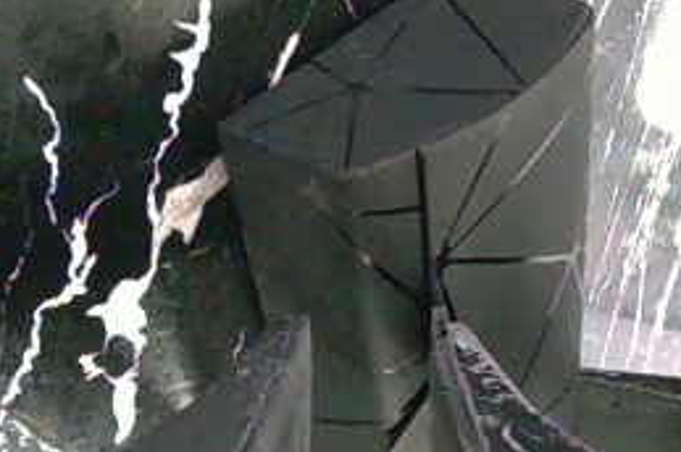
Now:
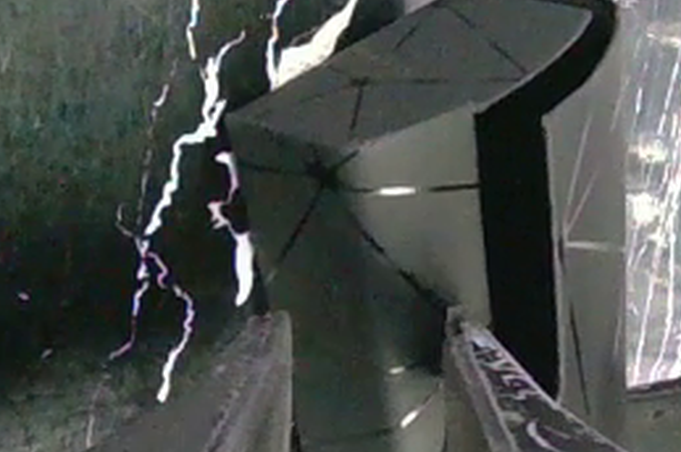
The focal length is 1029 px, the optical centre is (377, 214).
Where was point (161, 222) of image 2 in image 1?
[21, 388]
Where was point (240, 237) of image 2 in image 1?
[119, 381]
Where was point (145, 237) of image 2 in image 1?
[2, 407]
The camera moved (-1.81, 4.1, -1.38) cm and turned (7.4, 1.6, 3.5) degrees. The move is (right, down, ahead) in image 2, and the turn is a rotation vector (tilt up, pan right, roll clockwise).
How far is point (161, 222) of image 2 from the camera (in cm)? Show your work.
Same point in image 1: (21, 388)
Lens distortion: small
With the camera's turn undone = (21, 388) rotated by (-7.4, -1.6, -3.5) degrees = (-8, 555)
Disparity in y = 555 - 222 = 333 px
Pixels from centre = 555 - 214 = 341 px
Depth = (focal length × move down - pixels from centre × move ahead) / disparity = (1029 × 4.1 - 341 × (-1.38)) / 333 = (4218.9 - (-470.58)) / 333 = 4689.48 / 333 = 14.1 cm
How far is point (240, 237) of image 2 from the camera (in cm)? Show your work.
Same point in image 1: (119, 381)
Lens distortion: small
With the camera's turn undone = (119, 381) rotated by (-7.4, -1.6, -3.5) degrees = (95, 540)
Disparity in y = 540 - 237 = 303 px
Pixels from centre = 540 - 214 = 326 px
Depth = (focal length × move down - pixels from centre × move ahead) / disparity = (1029 × 4.1 - 326 × (-1.38)) / 303 = (4218.9 - (-449.88)) / 303 = 4668.78 / 303 = 15.4 cm
